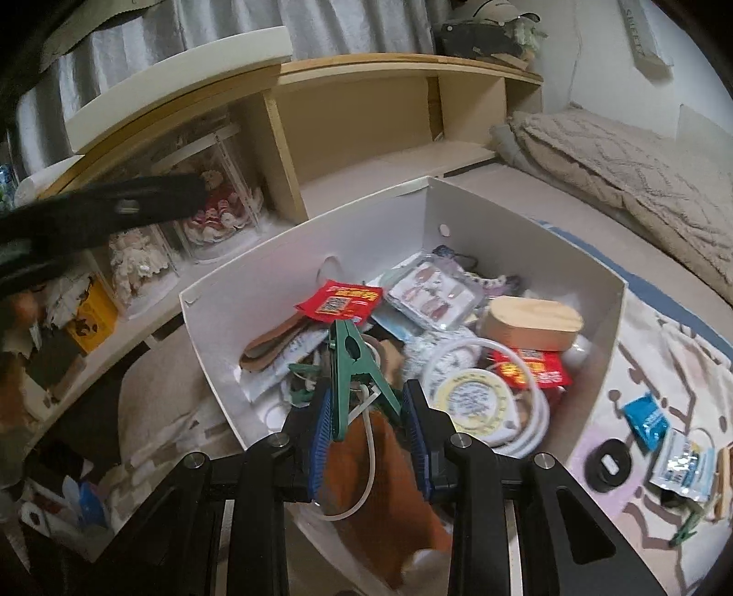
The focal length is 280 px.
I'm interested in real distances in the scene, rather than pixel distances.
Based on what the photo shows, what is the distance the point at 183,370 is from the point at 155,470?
14.3cm

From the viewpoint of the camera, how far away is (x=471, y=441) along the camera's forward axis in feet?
0.247

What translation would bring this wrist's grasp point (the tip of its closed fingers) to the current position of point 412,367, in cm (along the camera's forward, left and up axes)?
(5.1, -2.7, 0.3)

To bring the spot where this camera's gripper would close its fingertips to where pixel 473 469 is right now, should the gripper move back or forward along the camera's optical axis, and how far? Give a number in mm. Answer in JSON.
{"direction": "back", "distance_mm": 65}

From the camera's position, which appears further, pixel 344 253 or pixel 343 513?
pixel 344 253

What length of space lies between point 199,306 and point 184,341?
0.203 metres

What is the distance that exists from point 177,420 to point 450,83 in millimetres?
1081

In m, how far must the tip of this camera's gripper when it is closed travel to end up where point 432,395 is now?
0.056

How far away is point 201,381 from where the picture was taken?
293mm

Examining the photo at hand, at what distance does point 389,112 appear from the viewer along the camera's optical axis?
2.218ft

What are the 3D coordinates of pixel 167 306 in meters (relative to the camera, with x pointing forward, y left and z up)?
(0.383, 0.333, 0.016)

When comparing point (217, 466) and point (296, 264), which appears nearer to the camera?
point (217, 466)

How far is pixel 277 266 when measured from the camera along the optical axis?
0.244m

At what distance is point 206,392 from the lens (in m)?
0.279

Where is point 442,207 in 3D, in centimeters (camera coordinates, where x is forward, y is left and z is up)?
(32.7, -9.2, 13.5)

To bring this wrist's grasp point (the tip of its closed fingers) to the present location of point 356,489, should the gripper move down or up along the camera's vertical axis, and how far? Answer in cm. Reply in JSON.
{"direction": "down", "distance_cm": 5.7}

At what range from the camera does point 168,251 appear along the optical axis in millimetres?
399

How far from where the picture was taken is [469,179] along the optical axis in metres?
0.598

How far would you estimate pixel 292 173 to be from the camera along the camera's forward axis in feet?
1.300

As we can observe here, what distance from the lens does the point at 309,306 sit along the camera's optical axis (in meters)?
0.249

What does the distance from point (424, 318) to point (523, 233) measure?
0.149 metres

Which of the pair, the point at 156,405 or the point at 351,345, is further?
the point at 156,405

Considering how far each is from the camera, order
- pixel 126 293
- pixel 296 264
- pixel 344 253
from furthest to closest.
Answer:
pixel 126 293 > pixel 344 253 > pixel 296 264

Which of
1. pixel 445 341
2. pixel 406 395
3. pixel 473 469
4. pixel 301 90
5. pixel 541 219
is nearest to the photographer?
pixel 473 469

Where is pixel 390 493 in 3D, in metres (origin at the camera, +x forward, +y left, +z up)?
(0.131, -0.012, -0.096)

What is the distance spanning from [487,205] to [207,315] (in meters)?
0.301

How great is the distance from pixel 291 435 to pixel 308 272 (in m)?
0.211
